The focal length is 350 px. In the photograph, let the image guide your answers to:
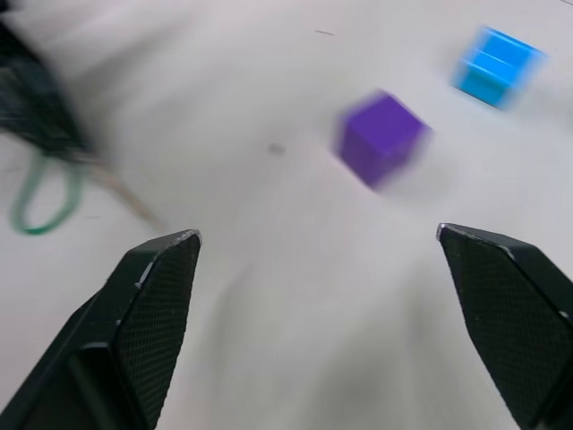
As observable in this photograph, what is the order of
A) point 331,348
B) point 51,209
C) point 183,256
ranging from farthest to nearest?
point 51,209, point 331,348, point 183,256

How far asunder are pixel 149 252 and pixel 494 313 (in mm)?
76

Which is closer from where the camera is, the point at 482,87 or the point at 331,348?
the point at 331,348

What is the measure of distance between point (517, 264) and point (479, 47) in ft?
0.596

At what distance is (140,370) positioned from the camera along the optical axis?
6.3 cm

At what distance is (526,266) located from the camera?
0.069 metres

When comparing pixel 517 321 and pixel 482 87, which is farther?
pixel 482 87

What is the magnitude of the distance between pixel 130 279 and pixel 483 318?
0.079 metres

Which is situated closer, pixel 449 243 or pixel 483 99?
pixel 449 243

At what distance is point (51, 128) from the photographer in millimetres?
156

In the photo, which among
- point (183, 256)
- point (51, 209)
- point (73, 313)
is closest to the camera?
point (73, 313)

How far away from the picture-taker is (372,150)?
15.5cm

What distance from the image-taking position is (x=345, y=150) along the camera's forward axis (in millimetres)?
172

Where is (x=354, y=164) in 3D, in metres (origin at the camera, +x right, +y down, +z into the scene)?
(0.033, -0.023, 0.172)

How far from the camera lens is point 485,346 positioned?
82mm

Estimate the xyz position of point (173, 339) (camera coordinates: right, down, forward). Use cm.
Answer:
(-2.5, 2.8, 7.9)

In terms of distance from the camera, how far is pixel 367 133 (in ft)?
0.513

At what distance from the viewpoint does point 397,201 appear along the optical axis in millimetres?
174

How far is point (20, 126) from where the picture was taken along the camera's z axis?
0.154 m

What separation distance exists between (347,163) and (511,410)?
12.5cm

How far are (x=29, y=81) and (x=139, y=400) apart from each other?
0.513 ft

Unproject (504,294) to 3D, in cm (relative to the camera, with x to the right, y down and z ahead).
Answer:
(4.6, 1.7, 7.3)

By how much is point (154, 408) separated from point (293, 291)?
3.37 inches
